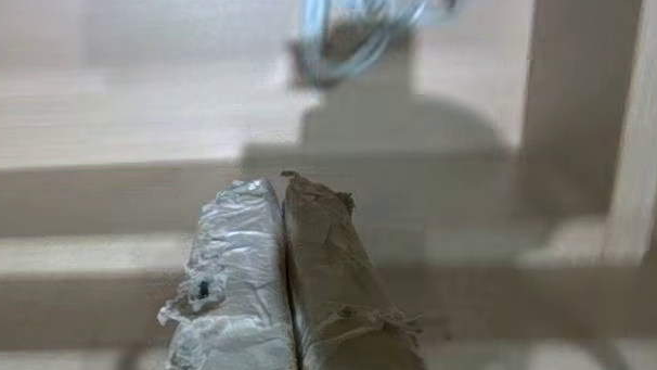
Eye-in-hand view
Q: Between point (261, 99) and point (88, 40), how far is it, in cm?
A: 10.7 centimetres
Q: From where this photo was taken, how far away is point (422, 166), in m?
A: 0.422 metres
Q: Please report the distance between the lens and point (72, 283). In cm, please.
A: 31.2 centimetres
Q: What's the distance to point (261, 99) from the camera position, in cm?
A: 41.9 centimetres
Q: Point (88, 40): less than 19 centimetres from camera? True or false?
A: false
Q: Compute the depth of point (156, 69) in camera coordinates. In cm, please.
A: 40.9 centimetres
